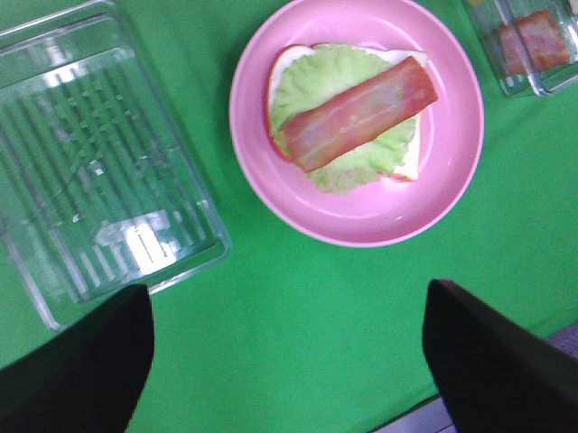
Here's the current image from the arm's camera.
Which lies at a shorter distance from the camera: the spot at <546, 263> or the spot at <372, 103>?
The spot at <372, 103>
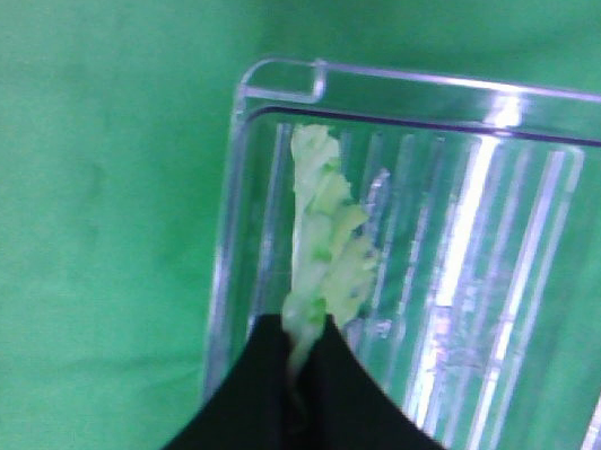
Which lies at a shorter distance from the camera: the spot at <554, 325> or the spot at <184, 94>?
The spot at <184, 94>
